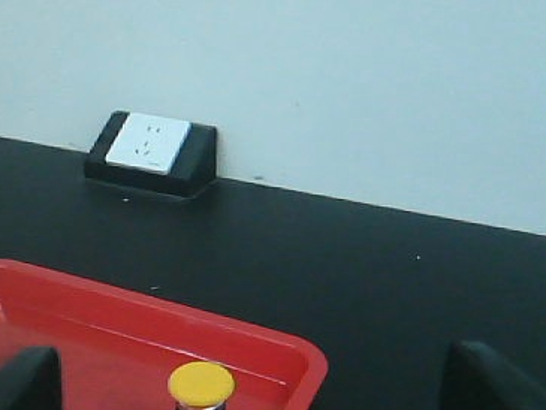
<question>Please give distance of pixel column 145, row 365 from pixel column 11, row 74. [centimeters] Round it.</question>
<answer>roughly 61 cm</answer>
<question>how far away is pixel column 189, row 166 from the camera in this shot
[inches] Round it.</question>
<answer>roughly 36 in</answer>
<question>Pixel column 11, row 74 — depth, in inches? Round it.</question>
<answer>roughly 40 in</answer>
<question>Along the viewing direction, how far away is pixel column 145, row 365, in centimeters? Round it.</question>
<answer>roughly 57 cm</answer>
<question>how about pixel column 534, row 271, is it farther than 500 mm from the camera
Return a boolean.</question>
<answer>true</answer>
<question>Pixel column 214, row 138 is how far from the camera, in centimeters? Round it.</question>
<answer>roughly 95 cm</answer>
